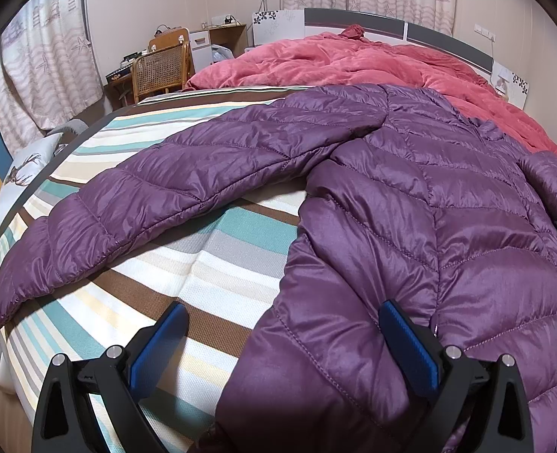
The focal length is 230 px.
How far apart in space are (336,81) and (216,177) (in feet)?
1.412

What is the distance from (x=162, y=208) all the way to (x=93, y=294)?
8.3 centimetres

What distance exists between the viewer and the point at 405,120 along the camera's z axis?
20.7 centimetres

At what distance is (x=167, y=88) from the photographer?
1.054 m

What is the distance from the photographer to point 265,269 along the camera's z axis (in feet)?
0.405

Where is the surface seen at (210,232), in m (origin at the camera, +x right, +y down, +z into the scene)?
(-0.043, 0.004, 0.144)

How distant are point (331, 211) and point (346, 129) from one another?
0.294 feet

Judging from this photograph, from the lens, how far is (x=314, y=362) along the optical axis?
0.248 ft

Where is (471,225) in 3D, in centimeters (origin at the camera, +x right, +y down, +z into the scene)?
(11.8, -0.3, 10.6)

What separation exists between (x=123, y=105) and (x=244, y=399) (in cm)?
196.0

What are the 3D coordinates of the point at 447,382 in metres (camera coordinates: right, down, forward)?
(0.050, 0.045, 0.043)

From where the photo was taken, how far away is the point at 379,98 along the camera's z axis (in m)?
0.237

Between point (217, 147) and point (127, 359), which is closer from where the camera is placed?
point (127, 359)

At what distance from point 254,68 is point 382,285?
2.116ft

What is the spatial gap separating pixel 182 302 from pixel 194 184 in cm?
8.0

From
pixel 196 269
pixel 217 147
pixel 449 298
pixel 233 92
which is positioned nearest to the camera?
pixel 449 298

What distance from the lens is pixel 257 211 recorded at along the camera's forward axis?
152 mm

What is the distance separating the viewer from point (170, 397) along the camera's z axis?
0.076m

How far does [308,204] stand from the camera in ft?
0.430

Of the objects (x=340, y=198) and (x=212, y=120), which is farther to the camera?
(x=212, y=120)

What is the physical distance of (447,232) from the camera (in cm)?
10.7

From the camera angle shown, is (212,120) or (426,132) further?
(212,120)

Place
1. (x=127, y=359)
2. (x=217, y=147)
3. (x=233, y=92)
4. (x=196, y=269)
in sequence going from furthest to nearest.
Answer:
(x=233, y=92) > (x=217, y=147) > (x=196, y=269) > (x=127, y=359)
